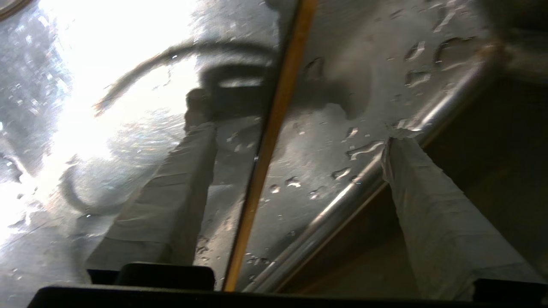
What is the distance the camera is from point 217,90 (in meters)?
0.131

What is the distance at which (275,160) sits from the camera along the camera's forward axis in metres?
0.155

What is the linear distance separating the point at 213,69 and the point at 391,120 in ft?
0.334

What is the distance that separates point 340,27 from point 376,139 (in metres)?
0.067

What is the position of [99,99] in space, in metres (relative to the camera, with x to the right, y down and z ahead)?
(-0.078, -0.025, 0.122)

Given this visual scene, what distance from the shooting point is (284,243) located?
18.5cm

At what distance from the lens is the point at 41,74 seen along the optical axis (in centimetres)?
11.3

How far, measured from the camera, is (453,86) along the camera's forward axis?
15.3 cm

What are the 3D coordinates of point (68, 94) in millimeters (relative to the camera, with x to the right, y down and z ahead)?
(-90, -26, 119)

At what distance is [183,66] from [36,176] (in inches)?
3.57

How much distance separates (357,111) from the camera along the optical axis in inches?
5.94

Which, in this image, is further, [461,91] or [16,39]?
[461,91]

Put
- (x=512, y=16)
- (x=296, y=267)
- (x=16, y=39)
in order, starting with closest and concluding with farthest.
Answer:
1. (x=16, y=39)
2. (x=512, y=16)
3. (x=296, y=267)

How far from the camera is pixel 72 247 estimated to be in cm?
15.5

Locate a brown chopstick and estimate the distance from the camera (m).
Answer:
[269,140], 0.149 m

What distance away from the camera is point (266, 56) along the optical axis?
0.128 metres

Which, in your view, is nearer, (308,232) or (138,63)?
(138,63)

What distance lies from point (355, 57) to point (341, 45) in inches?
0.40
